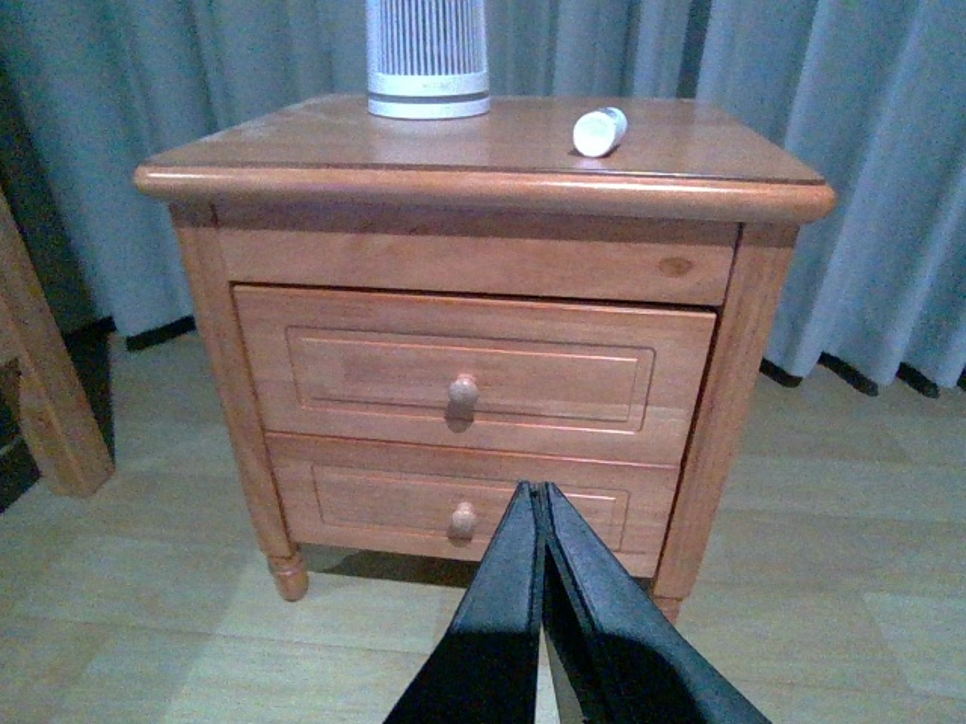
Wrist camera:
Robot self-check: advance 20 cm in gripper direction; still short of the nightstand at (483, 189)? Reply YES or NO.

YES

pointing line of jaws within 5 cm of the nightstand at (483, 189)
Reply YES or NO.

YES

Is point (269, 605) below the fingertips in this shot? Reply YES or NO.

YES

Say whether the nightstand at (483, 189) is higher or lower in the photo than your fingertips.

higher

